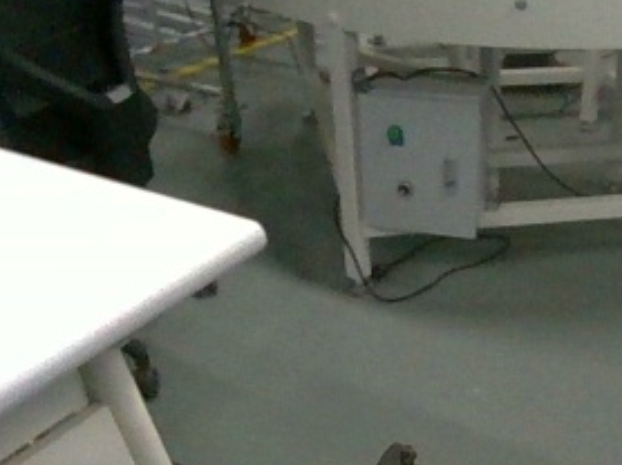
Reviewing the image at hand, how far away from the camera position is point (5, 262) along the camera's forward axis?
722 mm

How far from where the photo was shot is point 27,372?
0.600 metres

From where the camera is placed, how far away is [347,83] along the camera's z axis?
1852 millimetres

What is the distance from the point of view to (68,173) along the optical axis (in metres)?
0.861

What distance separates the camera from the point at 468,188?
187.8 centimetres
